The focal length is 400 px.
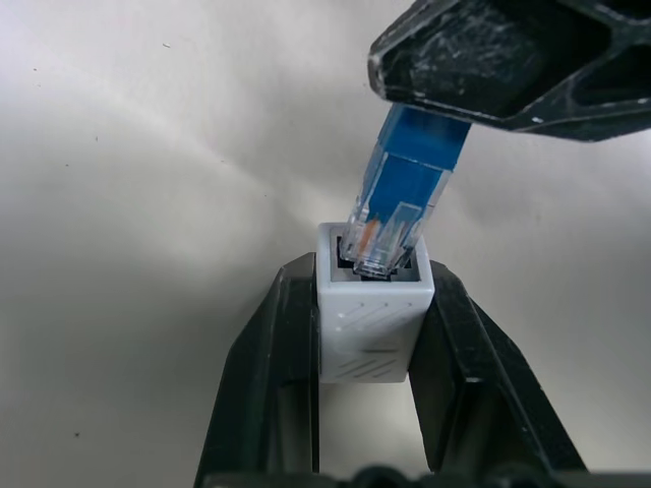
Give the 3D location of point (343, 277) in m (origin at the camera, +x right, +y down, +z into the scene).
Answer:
(0.003, 0.006, 0.073)

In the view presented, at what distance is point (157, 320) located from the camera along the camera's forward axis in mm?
90

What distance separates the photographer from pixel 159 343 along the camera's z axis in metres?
0.09

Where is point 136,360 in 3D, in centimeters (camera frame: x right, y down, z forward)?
(-4.0, 2.5, 8.6)

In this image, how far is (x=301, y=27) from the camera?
5.30 inches

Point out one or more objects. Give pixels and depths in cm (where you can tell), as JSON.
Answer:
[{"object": "blue cable", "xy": [404, 193]}, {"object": "white coupler", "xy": [375, 322], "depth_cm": 7.4}]

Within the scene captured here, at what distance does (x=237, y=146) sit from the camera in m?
0.11

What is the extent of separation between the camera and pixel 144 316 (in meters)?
0.09

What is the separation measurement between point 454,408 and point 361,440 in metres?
0.03

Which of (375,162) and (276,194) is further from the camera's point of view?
(276,194)

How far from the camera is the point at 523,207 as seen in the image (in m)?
0.14

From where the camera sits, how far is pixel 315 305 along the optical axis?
7.3 cm

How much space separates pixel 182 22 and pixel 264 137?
45 mm

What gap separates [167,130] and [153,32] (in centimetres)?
3.4

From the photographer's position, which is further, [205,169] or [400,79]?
[205,169]

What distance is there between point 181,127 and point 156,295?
0.155ft

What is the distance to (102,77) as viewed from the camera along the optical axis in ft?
0.35
